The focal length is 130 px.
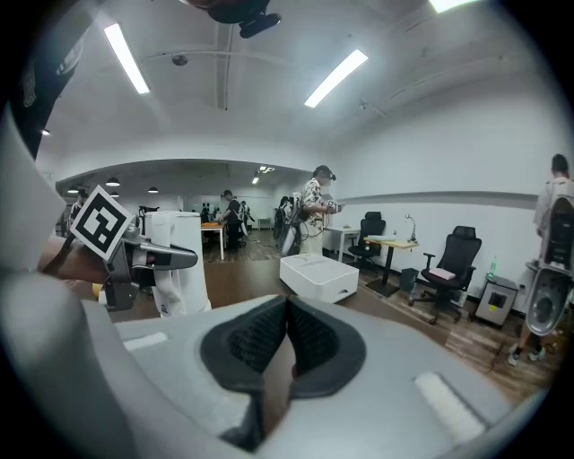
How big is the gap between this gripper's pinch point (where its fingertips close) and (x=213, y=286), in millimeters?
468

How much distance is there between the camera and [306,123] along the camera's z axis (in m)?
2.752

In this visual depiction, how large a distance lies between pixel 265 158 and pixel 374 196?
7.720 ft

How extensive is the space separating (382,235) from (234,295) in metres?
2.728

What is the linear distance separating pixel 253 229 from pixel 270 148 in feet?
11.253

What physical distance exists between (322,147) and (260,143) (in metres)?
1.607

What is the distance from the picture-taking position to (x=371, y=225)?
2343mm

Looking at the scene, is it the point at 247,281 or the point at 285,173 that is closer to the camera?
the point at 247,281

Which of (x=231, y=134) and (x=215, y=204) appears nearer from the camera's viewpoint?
(x=231, y=134)

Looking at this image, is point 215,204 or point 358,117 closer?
point 358,117

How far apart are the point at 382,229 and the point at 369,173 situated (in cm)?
114.0

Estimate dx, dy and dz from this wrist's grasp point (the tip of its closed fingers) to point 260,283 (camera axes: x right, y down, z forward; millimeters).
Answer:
(-107, 154, 397)

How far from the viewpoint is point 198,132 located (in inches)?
79.15

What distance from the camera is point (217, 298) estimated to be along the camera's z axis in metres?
0.380

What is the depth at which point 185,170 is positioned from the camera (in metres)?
4.091

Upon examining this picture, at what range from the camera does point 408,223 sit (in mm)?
1827

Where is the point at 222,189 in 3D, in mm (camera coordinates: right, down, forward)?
(-2542, -1572, 4734)

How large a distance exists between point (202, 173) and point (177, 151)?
2.785 meters

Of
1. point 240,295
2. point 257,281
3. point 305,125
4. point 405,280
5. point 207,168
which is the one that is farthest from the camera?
point 207,168

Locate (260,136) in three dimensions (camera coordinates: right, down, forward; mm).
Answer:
(-622, -2013, 2520)

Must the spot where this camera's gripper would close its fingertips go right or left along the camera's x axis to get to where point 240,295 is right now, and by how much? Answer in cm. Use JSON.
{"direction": "left", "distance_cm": 15.8}

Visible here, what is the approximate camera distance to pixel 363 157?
7.859 ft

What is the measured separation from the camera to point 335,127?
2.554 m

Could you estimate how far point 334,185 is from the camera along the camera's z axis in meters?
3.292

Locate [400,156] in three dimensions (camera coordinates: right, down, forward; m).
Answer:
(1.845, -1.242, 1.713)

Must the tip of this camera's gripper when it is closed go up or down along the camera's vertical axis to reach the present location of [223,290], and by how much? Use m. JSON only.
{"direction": "down", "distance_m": 0.160}

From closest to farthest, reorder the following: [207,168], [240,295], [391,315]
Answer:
[391,315], [240,295], [207,168]
